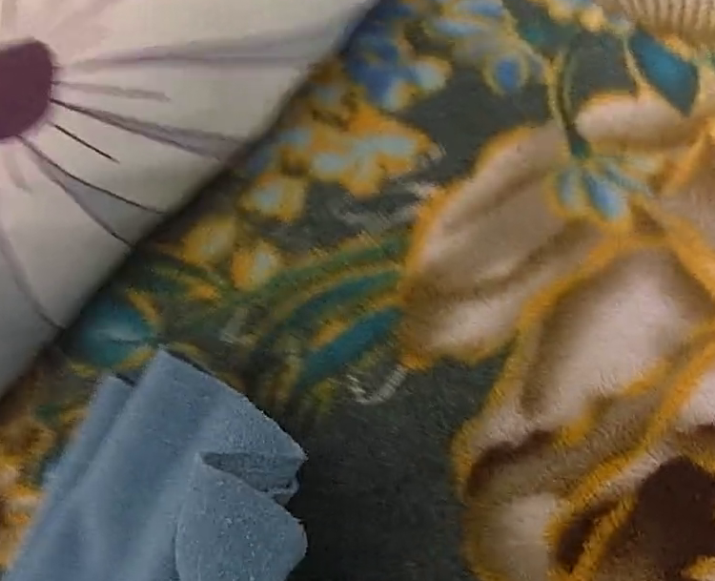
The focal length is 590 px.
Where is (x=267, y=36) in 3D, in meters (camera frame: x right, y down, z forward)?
(-0.016, -0.057, 0.120)

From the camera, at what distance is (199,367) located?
0.133m

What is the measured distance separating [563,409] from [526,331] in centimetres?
1.6

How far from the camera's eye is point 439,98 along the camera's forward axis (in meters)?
0.135

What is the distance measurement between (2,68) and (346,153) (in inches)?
3.29

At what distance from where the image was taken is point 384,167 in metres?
0.134

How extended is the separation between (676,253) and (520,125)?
4.2cm

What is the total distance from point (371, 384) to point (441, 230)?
3.6 centimetres

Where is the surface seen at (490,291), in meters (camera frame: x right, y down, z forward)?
(0.027, -0.001, 0.117)

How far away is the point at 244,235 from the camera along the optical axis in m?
0.140

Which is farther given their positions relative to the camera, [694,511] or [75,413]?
[75,413]

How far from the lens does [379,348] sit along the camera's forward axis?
122 mm

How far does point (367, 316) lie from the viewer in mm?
125

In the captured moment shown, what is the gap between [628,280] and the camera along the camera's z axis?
11.0 centimetres

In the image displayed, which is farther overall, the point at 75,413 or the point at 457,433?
the point at 75,413

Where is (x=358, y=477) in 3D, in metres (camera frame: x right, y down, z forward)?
(0.001, 0.037, 0.115)

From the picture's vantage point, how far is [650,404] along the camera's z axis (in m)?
0.101

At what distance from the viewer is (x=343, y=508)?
113 millimetres

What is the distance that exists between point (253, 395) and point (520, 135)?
0.084m

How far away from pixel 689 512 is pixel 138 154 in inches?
5.18
